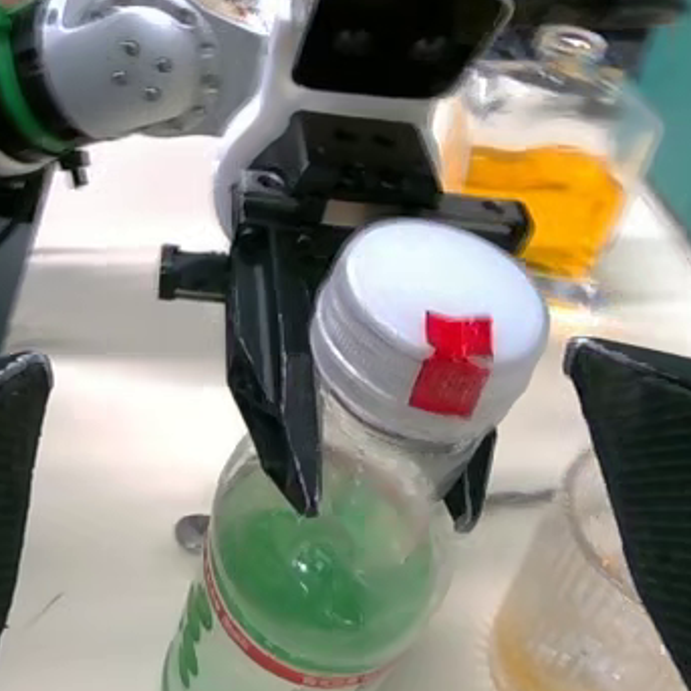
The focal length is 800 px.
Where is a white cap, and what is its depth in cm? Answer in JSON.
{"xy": [430, 323], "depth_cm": 11.5}
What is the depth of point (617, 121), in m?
0.38
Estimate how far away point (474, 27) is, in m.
0.17
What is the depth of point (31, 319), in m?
0.40
